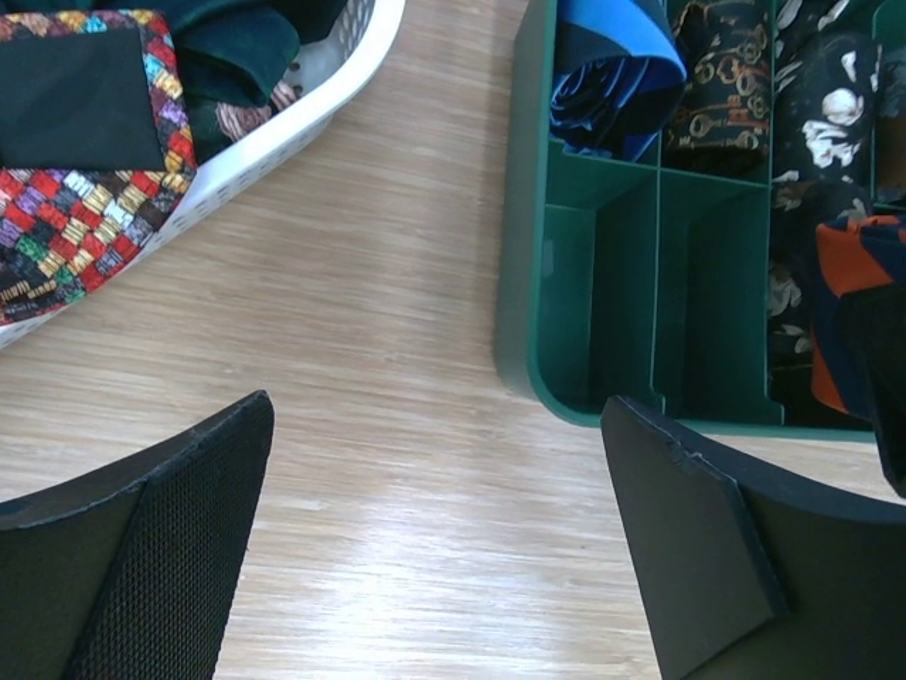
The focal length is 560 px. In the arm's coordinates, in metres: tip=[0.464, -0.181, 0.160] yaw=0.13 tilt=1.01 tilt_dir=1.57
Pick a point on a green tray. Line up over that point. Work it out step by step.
Green tray: at (633, 296)
Spot straight below the gripper: (388, 412)
Offset right in the picture ≈ 0.112 m
Offset up in the picture ≈ 0.054 m
Picture right, in the arm's axes = (cos(yaw), sin(yaw)) = (cos(0.13), sin(0.13)) = (0.992, 0.130)
Picture up, in the arm's axes = (-sin(yaw), cos(yaw)) = (-0.130, 0.992)
Move = offset right × picture right + offset up × picture up = 0.112 × (0.992, 0.130) + 0.054 × (-0.130, 0.992) = (0.104, 0.068) m
Goal = tip + move = (0.464, -0.181) + (0.104, 0.068) = (0.568, -0.113) m
Distance to move = √(0.104² + 0.068²) = 0.124 m
Lined up to begin with (within 0.02 m)? 0.124 ≥ 0.02, so no
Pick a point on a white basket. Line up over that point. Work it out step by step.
White basket: at (363, 34)
Spot straight below the gripper: (388, 412)
Offset right in the picture ≈ -0.020 m
Offset up in the picture ≈ 0.148 m
Picture right, in the arm's axes = (cos(yaw), sin(yaw)) = (cos(0.13), sin(0.13)) = (0.992, 0.130)
Picture up, in the arm's axes = (-sin(yaw), cos(yaw)) = (-0.130, 0.992)
Move = offset right × picture right + offset up × picture up = -0.020 × (0.992, 0.130) + 0.148 × (-0.130, 0.992) = (-0.039, 0.144) m
Goal = tip + move = (0.464, -0.181) + (-0.039, 0.144) = (0.425, -0.037) m
Distance to move = √((-0.039)² + 0.144²) = 0.149 m
Lined up to begin with (within 0.02 m)? 0.149 ≥ 0.02, so no
